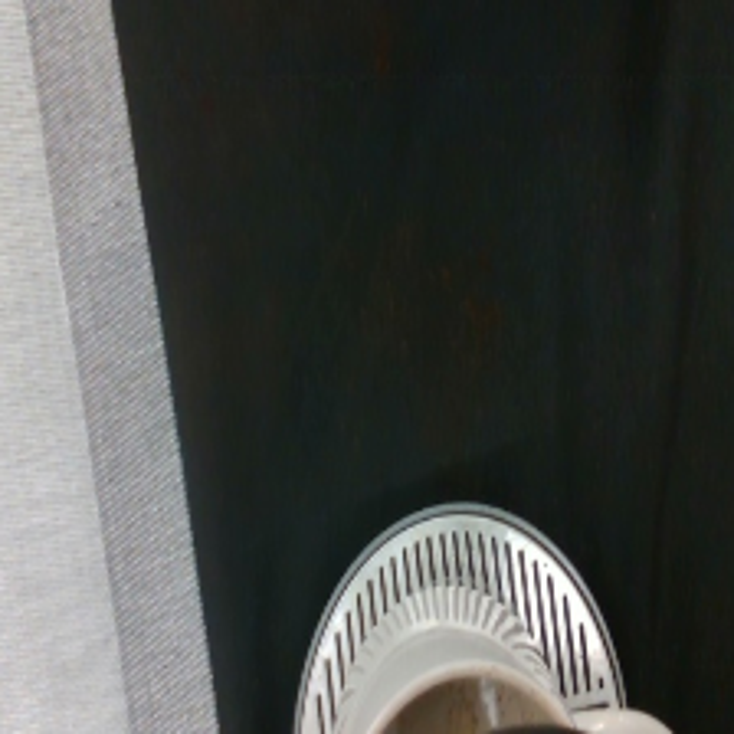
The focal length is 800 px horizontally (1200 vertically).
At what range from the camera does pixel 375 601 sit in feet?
1.186

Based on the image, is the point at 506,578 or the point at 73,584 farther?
the point at 73,584

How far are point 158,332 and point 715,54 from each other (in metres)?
0.280

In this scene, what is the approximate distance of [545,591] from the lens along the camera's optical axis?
36.2cm

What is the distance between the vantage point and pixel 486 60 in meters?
0.387

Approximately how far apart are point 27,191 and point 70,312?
4.4cm

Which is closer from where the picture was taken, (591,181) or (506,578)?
(506,578)

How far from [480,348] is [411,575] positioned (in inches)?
3.15

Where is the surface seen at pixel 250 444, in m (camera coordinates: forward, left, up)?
(0.386, 0.062, -0.024)

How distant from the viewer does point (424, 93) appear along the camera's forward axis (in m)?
0.387

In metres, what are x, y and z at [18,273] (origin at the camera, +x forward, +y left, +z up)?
(0.388, 0.172, 0.030)

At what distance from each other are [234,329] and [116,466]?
7.1 cm

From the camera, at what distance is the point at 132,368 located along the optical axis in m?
0.387

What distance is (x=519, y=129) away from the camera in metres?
0.387

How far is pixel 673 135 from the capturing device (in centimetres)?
38.7

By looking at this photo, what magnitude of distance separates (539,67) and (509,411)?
11.1 cm

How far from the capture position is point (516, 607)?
0.363 meters

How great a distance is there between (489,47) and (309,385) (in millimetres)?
138

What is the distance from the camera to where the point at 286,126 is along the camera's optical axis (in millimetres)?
387

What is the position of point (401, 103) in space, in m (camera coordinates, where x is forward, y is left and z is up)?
(0.387, -0.011, 0.085)
